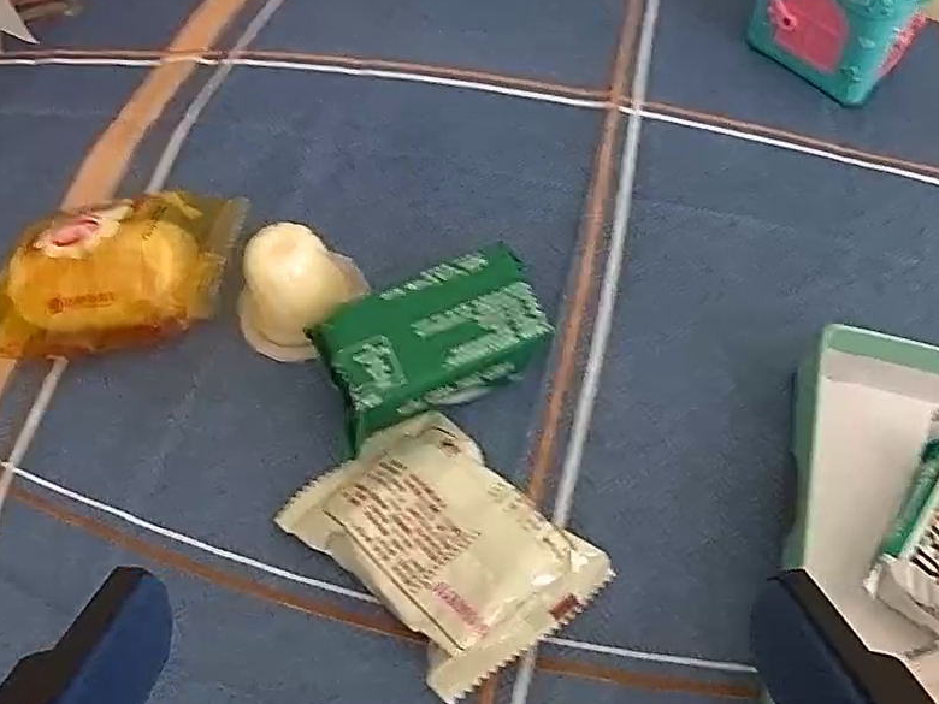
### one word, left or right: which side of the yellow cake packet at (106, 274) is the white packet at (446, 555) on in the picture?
right

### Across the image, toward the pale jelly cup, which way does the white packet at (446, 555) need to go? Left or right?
left

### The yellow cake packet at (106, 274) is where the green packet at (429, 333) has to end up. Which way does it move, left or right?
left

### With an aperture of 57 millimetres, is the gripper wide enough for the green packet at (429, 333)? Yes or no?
yes

